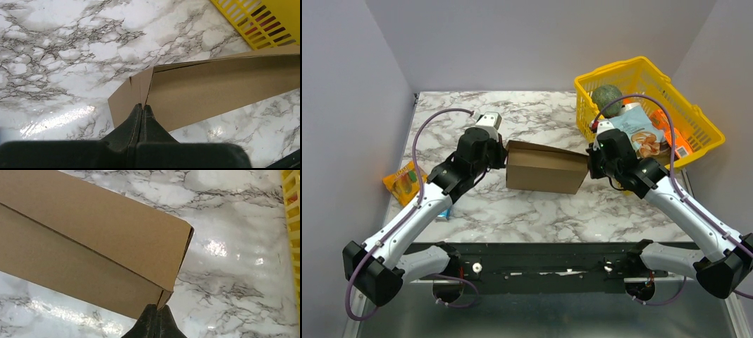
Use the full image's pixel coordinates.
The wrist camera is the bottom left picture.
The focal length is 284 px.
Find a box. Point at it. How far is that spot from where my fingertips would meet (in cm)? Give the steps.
Where the fingertips would meet: at (158, 311), depth ~ 14.9 cm
Box: at (60, 237), depth ~ 16.3 cm
Ahead = object depth - fingertip depth = 16.3 - 14.9 = 1.4 cm
Right of the fingertips ~ -5.7 cm
Down from the fingertips ~ -4.1 cm
Distance = sqrt(ahead**2 + right**2 + down**2) = sqrt(1.4**2 + (-5.7)**2 + (-4.1)**2) = 7.2 cm
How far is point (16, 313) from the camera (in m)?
0.351
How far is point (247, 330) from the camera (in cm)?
34.1
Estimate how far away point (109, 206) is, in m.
0.161
